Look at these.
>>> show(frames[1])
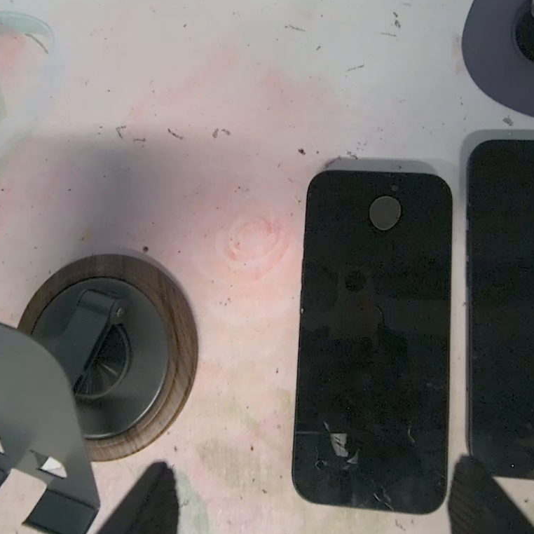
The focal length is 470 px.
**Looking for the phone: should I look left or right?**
Right.

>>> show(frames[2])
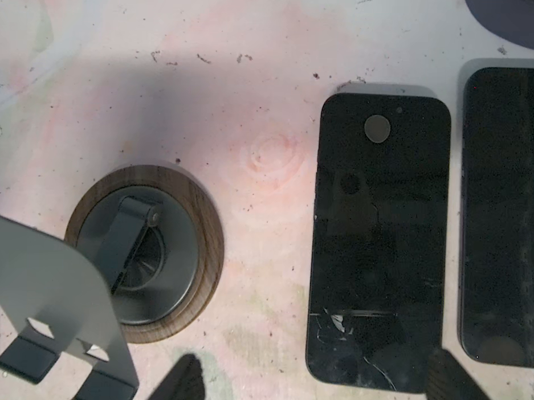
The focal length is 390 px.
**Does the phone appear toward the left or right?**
Right.

